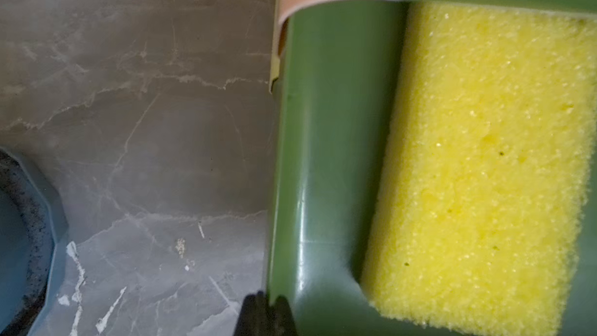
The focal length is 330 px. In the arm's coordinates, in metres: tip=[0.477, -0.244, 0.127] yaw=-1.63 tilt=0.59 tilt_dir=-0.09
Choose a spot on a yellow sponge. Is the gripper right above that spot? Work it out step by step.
Yellow sponge: at (488, 174)
Spot straight below the gripper: (256, 234)
Offset right in the image ≈ 0.086 m
Offset up in the image ≈ 0.037 m
Image right, in the arm's axes = (cos(yaw), sin(yaw)) = (cos(-1.63), sin(-1.63)) = (-0.059, -0.998)
Image up, in the arm's axes = (-sin(yaw), cos(yaw)) = (0.998, -0.059)
Move = offset right × image right + offset up × image up = 0.086 × (-0.059, -0.998) + 0.037 × (0.998, -0.059) = (0.032, -0.088) m
New position = tip + move = (0.477, -0.244) + (0.032, -0.088) = (0.509, -0.332) m
Length of the move = √(0.032² + (-0.088)²) = 0.094 m
Lined up (within 0.02 m)? 0.094 ≥ 0.02, so no
